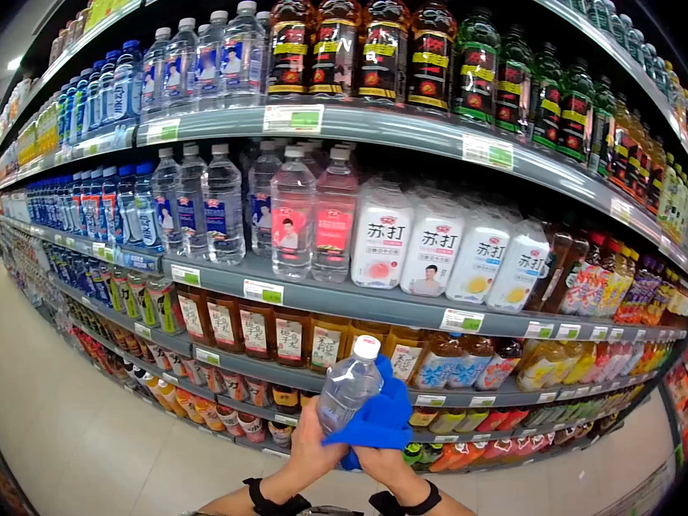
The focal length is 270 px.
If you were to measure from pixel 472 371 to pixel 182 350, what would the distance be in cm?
80.7

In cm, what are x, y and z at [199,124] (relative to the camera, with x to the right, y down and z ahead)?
(-21.9, -20.8, 32.5)

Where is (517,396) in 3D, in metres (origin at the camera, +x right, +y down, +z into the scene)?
(0.525, 0.408, 0.583)

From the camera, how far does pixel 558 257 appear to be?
383mm

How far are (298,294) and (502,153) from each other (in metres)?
0.40

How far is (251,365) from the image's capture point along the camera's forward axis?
644 millimetres

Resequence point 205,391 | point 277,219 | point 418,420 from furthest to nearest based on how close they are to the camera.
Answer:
point 205,391
point 418,420
point 277,219

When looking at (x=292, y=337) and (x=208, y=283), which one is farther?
(x=292, y=337)

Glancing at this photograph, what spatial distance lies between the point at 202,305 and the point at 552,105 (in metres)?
0.83

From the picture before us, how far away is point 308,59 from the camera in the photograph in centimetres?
30.6

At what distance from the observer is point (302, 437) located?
30.3 centimetres

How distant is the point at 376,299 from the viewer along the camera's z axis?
1.505ft

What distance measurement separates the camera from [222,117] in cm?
31.9

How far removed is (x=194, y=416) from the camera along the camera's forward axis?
2.949 ft

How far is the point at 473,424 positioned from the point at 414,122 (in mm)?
910

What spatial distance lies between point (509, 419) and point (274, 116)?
1.12 meters

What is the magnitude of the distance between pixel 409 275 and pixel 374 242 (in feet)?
0.30

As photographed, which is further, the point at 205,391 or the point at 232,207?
the point at 205,391

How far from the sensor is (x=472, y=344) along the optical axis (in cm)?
53.9

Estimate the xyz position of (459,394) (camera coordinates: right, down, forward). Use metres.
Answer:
(0.311, 0.357, 0.586)

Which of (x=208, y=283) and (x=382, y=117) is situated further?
(x=208, y=283)

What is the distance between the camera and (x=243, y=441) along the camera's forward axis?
0.93 metres

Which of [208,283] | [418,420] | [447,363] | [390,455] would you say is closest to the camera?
[390,455]
